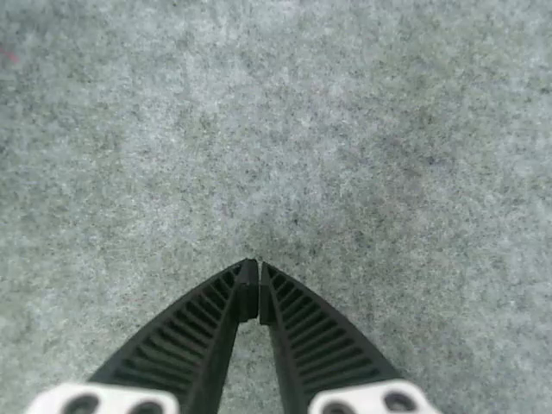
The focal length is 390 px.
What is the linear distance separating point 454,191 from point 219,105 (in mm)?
95

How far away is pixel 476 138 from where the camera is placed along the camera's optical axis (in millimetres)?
150

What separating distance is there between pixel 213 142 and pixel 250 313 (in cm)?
6.5

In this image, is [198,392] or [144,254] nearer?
[198,392]

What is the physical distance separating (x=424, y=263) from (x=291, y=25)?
0.104 metres

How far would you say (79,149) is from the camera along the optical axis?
0.474 feet

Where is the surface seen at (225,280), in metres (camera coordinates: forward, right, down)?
(0.121, -0.018, 0.023)

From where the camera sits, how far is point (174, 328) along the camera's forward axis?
0.312 feet

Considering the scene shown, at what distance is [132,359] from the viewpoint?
8.2 cm

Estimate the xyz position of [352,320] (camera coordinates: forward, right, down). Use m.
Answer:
(0.139, 0.024, 0.040)

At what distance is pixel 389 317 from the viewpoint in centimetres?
13.9

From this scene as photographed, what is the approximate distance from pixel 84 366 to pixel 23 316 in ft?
0.092

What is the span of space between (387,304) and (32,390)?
0.417 feet

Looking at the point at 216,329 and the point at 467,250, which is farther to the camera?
the point at 467,250

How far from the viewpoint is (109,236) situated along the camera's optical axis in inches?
5.54

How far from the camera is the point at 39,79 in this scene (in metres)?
0.147

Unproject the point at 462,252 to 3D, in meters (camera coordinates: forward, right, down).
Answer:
(0.144, 0.066, 0.017)

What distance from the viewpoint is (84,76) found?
148 millimetres

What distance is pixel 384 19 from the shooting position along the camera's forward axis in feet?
0.506

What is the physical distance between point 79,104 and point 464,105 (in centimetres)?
14.7

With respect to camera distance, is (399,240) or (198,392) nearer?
(198,392)
